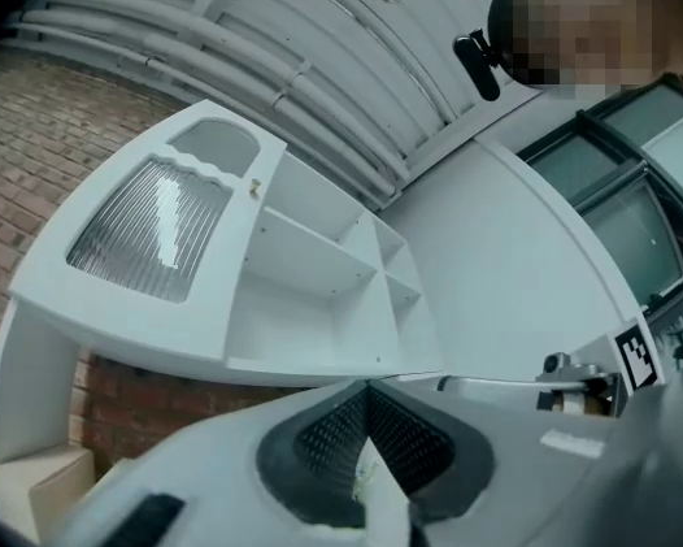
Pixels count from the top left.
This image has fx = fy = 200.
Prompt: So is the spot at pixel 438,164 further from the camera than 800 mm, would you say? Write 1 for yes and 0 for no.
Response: 1

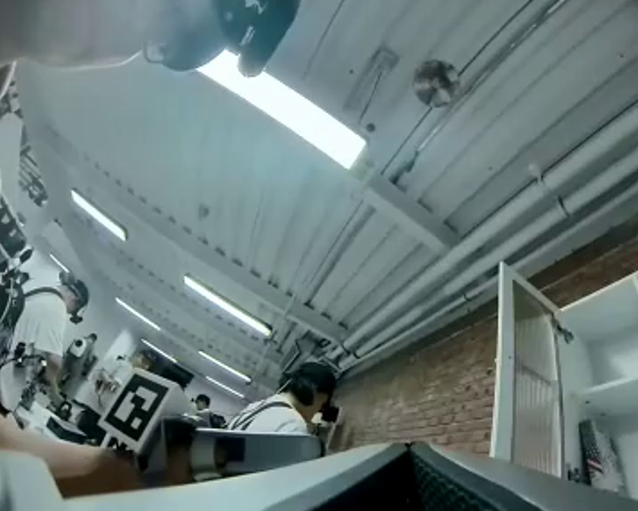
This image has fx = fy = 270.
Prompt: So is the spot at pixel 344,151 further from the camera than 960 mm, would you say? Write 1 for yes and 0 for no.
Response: 1

